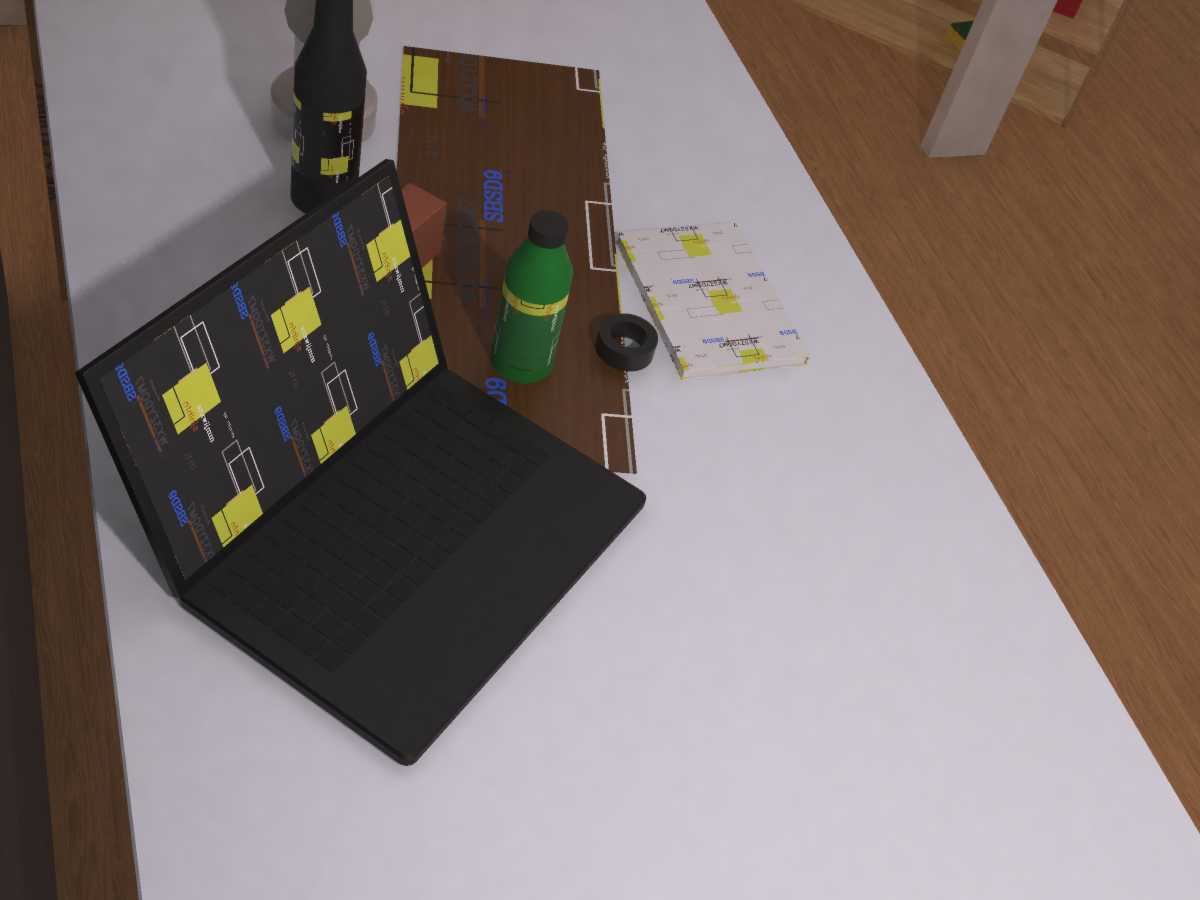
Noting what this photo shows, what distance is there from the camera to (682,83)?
1555 mm

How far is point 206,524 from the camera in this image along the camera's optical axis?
1.014 meters

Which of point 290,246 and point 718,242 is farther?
point 718,242

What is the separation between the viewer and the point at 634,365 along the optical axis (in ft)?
4.094

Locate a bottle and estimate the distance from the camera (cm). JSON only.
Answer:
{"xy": [533, 301], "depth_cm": 115.1}

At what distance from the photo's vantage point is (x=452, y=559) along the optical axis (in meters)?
1.073

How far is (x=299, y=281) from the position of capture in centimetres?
103.8

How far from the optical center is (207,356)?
98.2 cm

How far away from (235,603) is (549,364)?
344 millimetres

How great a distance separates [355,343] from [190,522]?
0.623 feet

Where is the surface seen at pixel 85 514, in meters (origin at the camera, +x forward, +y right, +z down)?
(1.862, -0.656, 0.082)

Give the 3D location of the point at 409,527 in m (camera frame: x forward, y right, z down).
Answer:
(1.085, -0.142, 0.058)

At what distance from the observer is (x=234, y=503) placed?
1.032 meters

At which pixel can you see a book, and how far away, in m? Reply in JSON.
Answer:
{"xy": [710, 300], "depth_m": 1.317}

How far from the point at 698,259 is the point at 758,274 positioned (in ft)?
0.188

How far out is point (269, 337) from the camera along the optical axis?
1.025 meters

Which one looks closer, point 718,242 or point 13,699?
point 13,699

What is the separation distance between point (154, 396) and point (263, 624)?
17.5cm

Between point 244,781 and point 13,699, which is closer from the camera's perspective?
point 244,781
